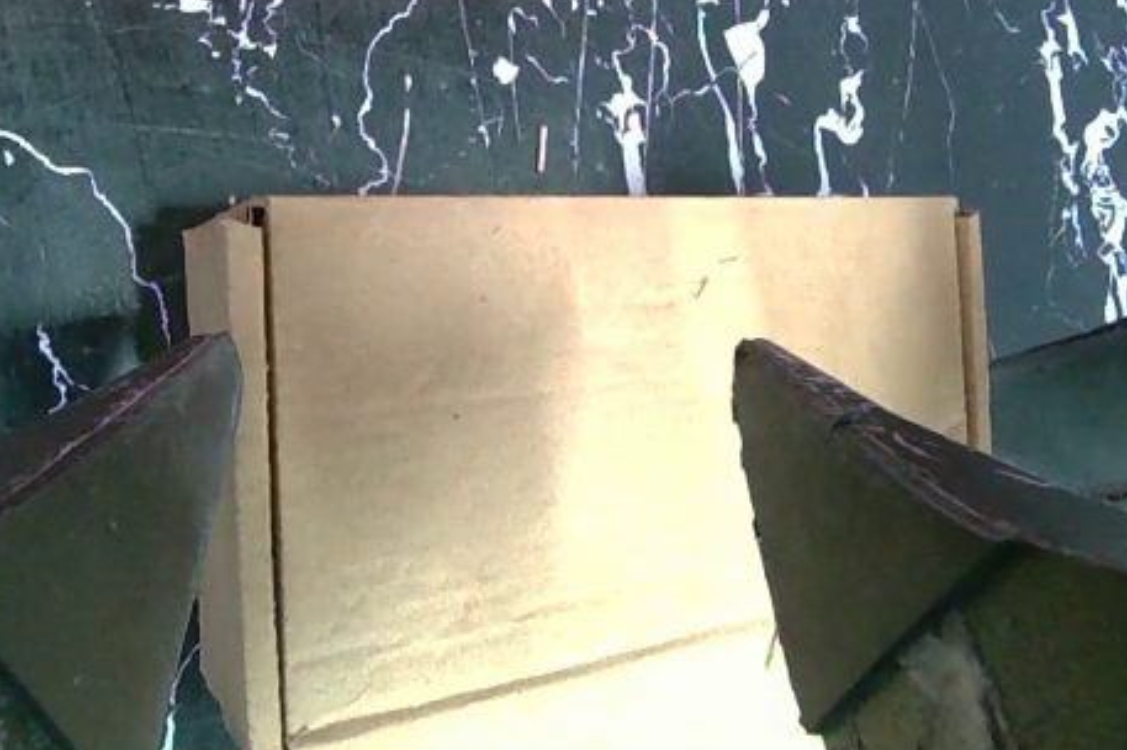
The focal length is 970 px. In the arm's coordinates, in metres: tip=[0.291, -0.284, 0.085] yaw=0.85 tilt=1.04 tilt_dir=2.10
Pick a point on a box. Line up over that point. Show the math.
Box: at (484, 595)
Where the gripper would land: (419, 355)
Offset right in the picture ≈ 0.015 m
Offset up in the picture ≈ -0.043 m
Picture right, in the arm's axes = (cos(yaw), sin(yaw)) = (cos(0.85), sin(0.85)) = (0.660, 0.751)
Picture up, in the arm's axes = (-sin(yaw), cos(yaw)) = (-0.751, 0.660)
Move = offset right × picture right + offset up × picture up = 0.015 × (0.660, 0.751) + (-0.043) × (-0.751, 0.660) = (0.042, -0.017) m
Goal = tip + move = (0.291, -0.284) + (0.042, -0.017) = (0.333, -0.301) m
Length of the move = √(0.042² + (-0.017)²) = 0.045 m
Lined up to begin with (within 0.02 m)? 0.045 ≥ 0.02, so no
